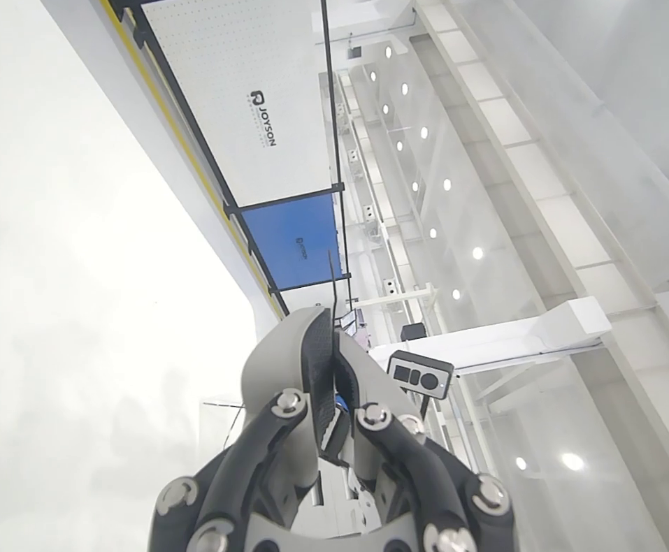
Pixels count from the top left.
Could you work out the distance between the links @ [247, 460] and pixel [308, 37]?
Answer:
193.0 cm
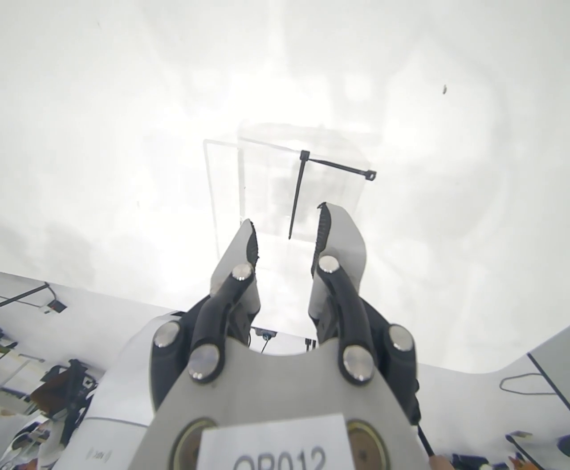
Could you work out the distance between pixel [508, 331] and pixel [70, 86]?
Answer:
44.4 cm
